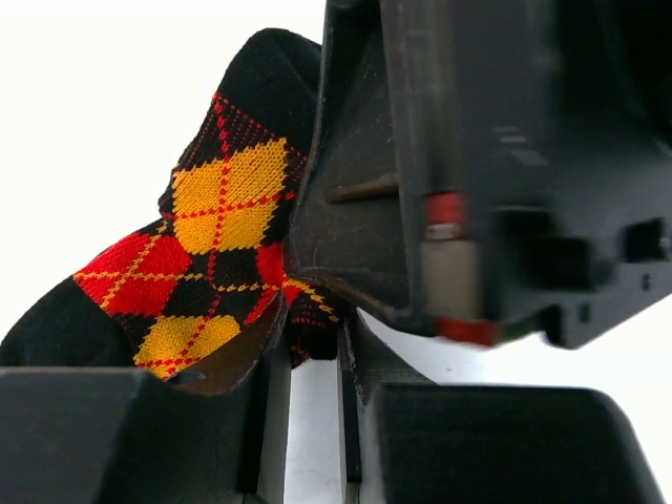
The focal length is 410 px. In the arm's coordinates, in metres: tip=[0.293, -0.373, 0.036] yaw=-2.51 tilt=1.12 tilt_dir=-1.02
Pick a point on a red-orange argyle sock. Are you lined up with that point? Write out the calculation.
Red-orange argyle sock: at (173, 291)
Where the gripper would land if it went straight down: (318, 303)
Gap right in the picture ~ -0.052 m
Gap up in the picture ~ 0.003 m
Picture right, in the arm's axes = (cos(yaw), sin(yaw)) = (cos(-2.51), sin(-2.51)) = (-0.807, -0.590)
Picture up, in the arm's axes = (-sin(yaw), cos(yaw)) = (0.590, -0.807)
Move = gap right * picture right + gap up * picture up = -0.052 * (-0.807, -0.590) + 0.003 * (0.590, -0.807) = (0.044, 0.028) m
New position = tip + move = (0.293, -0.373) + (0.044, 0.028) = (0.337, -0.345) m
Length of the move = sqrt(0.044**2 + 0.028**2) = 0.052 m
Lined up (within 0.02 m)? 0.052 >= 0.02, so no
